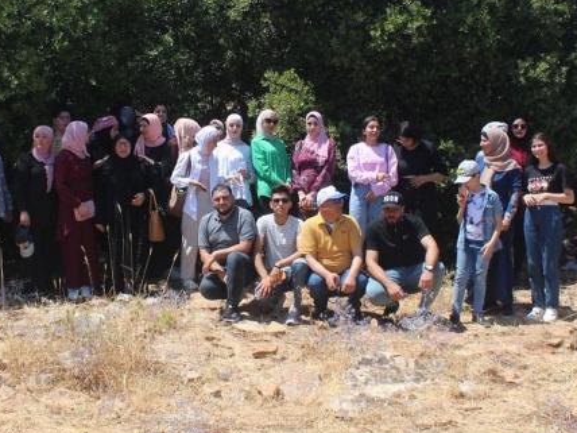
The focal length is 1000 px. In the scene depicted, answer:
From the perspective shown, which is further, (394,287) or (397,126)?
(397,126)

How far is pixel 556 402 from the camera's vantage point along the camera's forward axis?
6.47 metres

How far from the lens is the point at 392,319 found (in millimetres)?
8559

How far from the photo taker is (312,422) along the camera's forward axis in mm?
6192

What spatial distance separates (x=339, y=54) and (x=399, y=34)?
0.70 metres

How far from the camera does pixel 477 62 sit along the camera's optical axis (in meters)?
11.1

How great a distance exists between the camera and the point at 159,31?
11.5 metres

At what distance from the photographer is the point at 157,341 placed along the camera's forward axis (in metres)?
7.74

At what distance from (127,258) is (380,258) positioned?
2502 mm

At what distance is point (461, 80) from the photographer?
36.9 feet

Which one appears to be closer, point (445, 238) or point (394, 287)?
point (394, 287)

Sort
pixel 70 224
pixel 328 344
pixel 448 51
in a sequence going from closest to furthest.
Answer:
pixel 328 344 → pixel 70 224 → pixel 448 51

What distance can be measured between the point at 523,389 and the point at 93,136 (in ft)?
15.9

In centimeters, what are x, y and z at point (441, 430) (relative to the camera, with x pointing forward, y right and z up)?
(605, 90, -126)

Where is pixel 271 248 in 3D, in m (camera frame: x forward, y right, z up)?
(8.77, -0.15, -0.28)

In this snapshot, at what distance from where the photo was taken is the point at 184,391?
21.9 ft

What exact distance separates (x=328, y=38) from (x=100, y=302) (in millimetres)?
4009

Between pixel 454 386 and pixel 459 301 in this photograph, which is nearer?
pixel 454 386

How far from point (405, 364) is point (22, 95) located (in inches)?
189

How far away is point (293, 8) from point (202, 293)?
397 centimetres

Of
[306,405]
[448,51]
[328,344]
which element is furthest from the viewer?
[448,51]

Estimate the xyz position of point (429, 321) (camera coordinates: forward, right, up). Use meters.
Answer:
(8.26, 1.14, -0.85)

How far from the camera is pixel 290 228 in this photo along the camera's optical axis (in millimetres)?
8797
